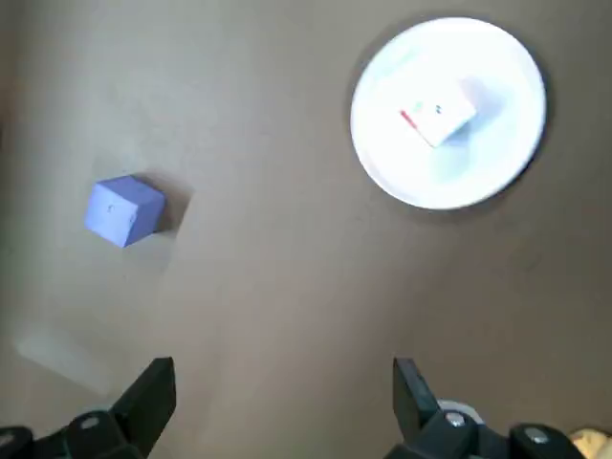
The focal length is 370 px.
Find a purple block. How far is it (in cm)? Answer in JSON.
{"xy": [124, 209], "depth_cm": 42.7}
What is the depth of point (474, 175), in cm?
38.8
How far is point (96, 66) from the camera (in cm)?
44.9
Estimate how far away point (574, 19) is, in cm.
34.6
